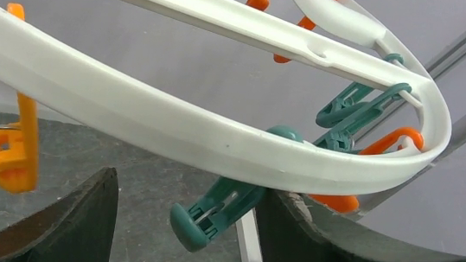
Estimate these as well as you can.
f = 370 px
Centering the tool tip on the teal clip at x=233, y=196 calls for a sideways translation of 1.6 cm right.
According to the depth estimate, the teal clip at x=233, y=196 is 12.5 cm from the camera.
